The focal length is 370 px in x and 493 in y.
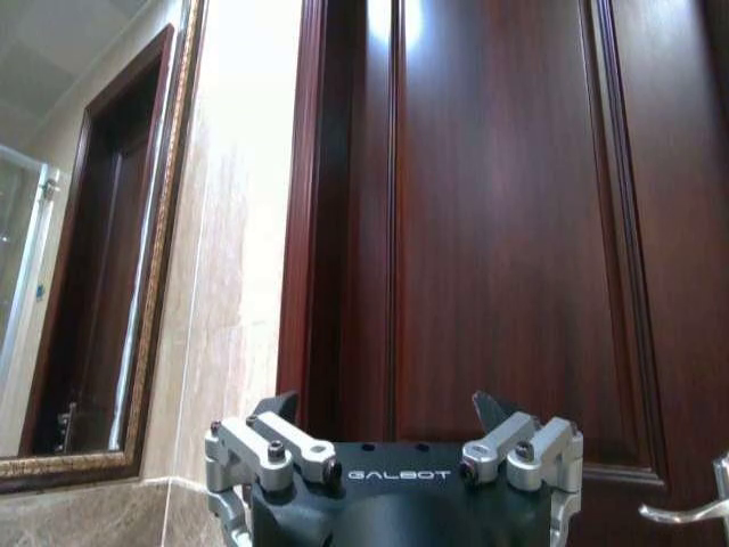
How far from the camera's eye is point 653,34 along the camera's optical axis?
0.58 metres

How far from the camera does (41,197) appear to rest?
189.3cm

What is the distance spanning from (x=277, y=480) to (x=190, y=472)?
872mm

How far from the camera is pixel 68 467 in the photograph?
0.73 meters

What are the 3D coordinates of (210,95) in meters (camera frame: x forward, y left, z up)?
(1.127, 0.477, 0.416)

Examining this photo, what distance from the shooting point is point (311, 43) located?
891 millimetres

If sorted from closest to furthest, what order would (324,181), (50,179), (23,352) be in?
(324,181) < (23,352) < (50,179)

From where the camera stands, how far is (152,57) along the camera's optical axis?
145.6cm

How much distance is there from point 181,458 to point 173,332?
241mm

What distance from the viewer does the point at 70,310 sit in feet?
5.19

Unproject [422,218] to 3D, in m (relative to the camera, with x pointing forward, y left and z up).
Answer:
(0.762, -0.112, 0.092)

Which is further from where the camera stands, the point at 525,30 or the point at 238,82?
the point at 238,82

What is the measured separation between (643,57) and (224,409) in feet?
3.05

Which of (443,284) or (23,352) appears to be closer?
(443,284)

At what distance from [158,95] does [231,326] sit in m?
0.87

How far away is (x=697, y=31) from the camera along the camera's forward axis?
1.801 feet

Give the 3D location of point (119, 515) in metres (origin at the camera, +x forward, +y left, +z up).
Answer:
(0.790, 0.532, -0.382)

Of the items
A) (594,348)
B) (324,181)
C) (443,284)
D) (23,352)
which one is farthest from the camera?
(23,352)

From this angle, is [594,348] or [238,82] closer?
[594,348]

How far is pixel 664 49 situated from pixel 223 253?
94.4 cm

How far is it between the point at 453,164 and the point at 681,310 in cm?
40.7

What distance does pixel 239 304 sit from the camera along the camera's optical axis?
88.5 centimetres

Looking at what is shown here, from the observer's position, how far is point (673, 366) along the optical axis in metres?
0.49
